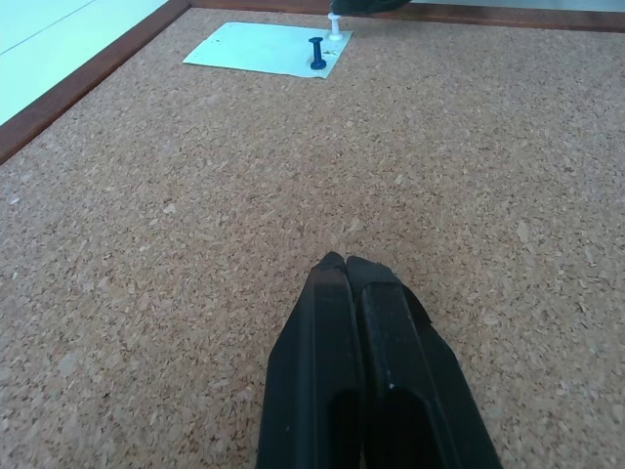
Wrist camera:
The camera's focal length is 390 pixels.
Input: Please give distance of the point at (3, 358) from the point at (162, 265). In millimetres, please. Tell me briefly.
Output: Best guess: 46 mm.
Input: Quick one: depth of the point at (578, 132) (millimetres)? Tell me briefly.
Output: Around 142 mm.
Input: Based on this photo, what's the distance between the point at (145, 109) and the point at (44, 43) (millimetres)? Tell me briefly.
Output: About 152 mm apart.
